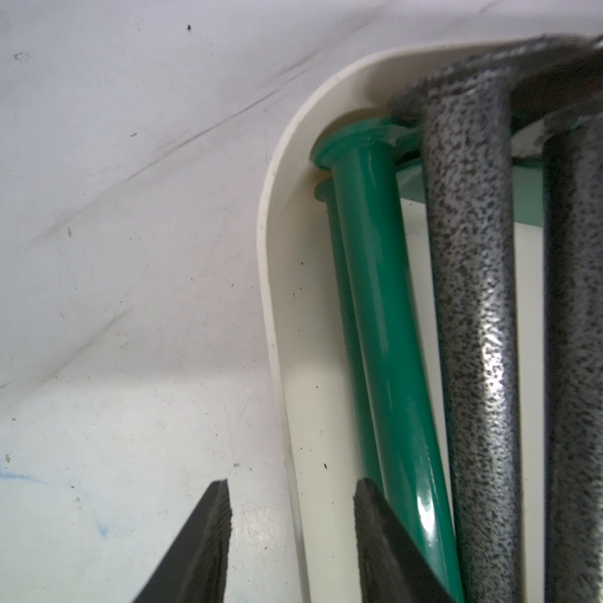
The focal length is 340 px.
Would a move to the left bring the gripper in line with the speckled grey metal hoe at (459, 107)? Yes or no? no
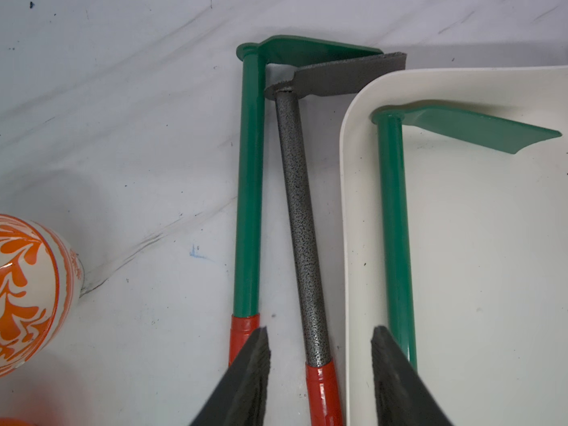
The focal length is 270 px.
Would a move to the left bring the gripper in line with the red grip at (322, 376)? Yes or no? no
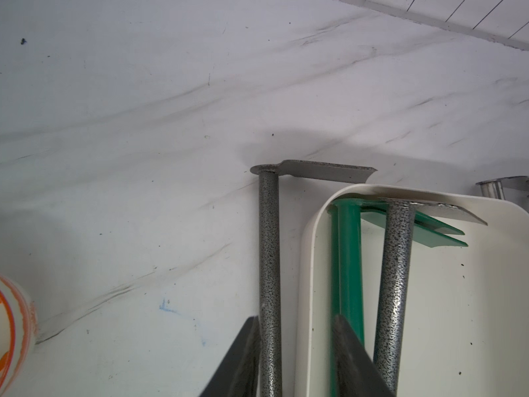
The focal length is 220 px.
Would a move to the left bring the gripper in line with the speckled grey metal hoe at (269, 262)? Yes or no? yes
